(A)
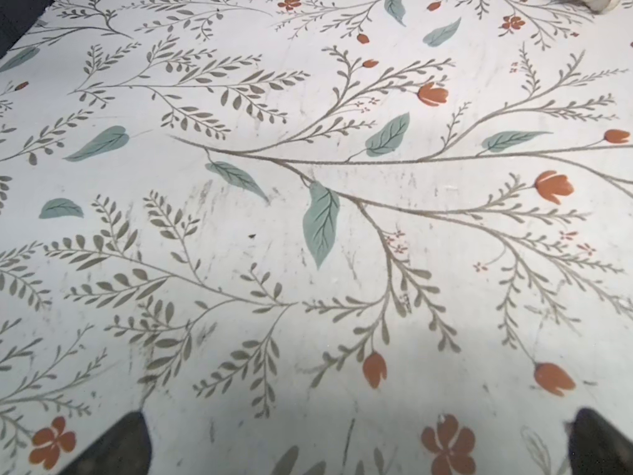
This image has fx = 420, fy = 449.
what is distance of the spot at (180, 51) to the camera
26.4 centimeters
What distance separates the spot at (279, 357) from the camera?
15.4 centimeters
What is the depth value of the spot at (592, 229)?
15.4 centimeters
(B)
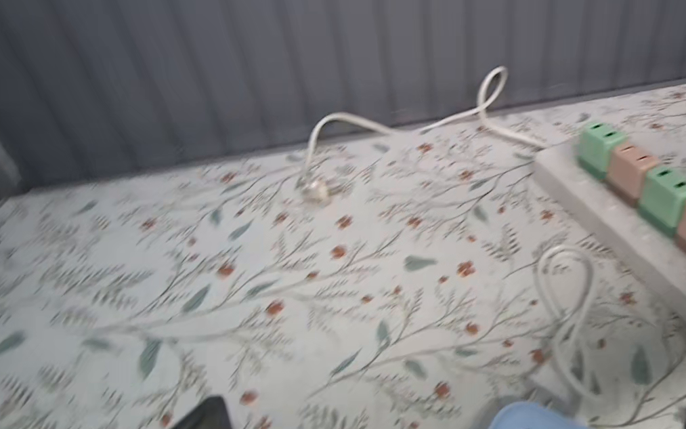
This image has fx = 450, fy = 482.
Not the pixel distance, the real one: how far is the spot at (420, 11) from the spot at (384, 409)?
42.3 centimeters
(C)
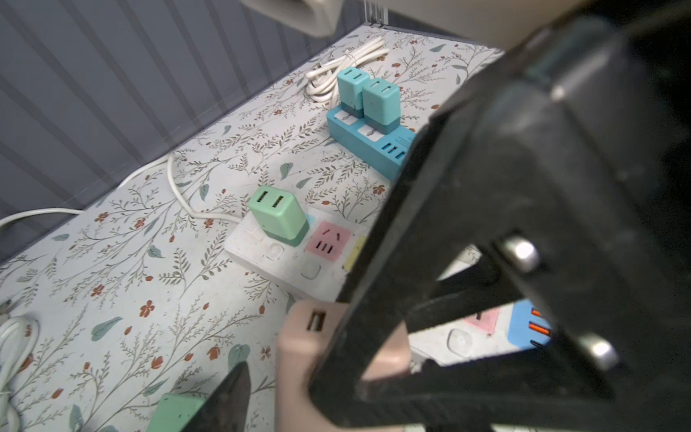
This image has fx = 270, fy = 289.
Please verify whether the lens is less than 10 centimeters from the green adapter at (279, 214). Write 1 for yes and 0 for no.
0
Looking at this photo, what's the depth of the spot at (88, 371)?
24.3 centimeters
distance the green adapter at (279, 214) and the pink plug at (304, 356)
15.3 centimeters
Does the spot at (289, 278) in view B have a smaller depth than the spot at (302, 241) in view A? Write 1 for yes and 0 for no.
0
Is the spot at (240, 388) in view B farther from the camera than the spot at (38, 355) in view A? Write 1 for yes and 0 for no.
1
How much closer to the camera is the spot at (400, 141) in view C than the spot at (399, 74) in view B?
28.7 centimeters
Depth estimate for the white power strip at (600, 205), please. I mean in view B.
39.3 centimeters
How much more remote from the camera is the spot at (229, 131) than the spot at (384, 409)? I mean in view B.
30.7 centimeters
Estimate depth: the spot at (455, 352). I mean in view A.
14.2 centimeters
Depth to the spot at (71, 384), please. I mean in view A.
16.4 centimeters
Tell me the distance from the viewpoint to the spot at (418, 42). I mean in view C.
51.5 centimeters
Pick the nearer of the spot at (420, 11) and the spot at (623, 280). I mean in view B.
the spot at (623, 280)
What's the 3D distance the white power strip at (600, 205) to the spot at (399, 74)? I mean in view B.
31.6 centimeters
